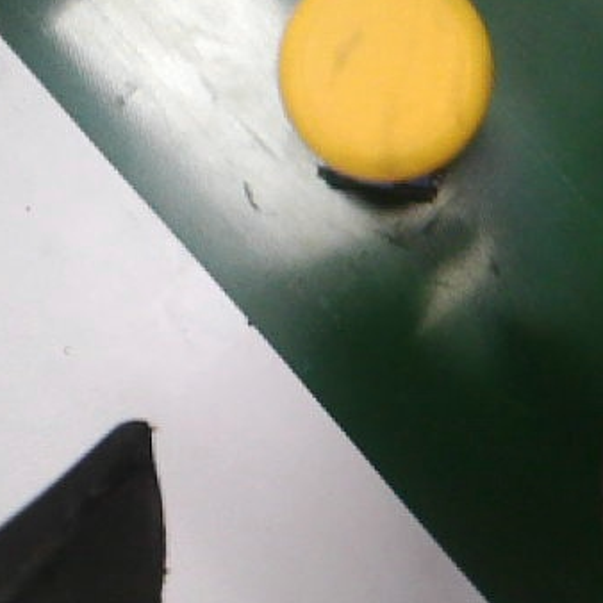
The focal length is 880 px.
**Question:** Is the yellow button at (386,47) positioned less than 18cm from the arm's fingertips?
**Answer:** Yes.

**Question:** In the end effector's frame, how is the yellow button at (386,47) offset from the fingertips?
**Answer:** 0.1cm to the left; 4.8cm up; 6.2cm forward.

